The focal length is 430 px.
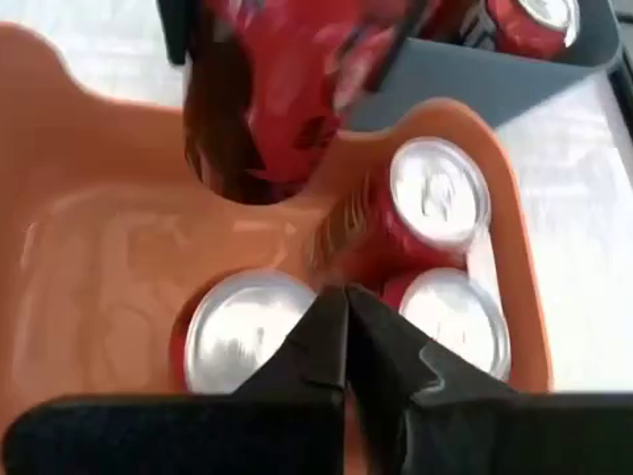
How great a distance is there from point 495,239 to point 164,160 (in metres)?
0.201

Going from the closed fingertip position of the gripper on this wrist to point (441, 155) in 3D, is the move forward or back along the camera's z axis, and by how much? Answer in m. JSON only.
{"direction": "forward", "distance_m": 0.106}

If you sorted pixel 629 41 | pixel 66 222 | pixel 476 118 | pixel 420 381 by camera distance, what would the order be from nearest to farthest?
pixel 420 381 → pixel 476 118 → pixel 66 222 → pixel 629 41

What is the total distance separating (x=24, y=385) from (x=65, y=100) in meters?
0.158

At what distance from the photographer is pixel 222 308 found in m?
0.164

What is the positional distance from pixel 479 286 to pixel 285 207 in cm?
16.1

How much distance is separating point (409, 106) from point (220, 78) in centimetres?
21.1

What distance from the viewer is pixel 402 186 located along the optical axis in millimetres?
203

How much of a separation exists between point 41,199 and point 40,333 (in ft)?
0.266

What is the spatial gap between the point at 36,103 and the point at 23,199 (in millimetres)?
67

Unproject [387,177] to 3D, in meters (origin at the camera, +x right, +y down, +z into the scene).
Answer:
(0.034, -0.029, 0.206)

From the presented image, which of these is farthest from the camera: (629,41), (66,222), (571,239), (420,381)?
(629,41)

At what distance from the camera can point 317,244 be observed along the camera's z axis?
0.931ft

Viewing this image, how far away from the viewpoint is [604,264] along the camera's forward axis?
1.302 feet

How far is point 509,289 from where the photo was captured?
224mm

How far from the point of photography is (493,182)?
0.779 feet

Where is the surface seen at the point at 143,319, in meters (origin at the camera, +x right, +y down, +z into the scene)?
(-0.109, 0.052, 0.265)

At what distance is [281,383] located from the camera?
61mm

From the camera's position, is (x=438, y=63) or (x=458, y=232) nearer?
(x=458, y=232)

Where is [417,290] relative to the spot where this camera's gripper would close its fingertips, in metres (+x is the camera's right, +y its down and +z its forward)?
(0.036, 0.005, 0.080)

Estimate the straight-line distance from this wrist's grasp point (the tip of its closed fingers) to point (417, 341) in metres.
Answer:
0.036

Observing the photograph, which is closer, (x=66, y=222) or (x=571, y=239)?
(x=66, y=222)

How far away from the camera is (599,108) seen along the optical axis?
18.37 inches

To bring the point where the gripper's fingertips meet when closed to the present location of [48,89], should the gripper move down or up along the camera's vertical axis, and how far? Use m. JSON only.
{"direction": "up", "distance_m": 0.091}

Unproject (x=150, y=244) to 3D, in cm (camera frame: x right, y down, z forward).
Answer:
(-11.0, 0.5, 28.2)

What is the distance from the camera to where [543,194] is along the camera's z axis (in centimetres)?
40.3

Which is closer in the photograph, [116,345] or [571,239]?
[116,345]
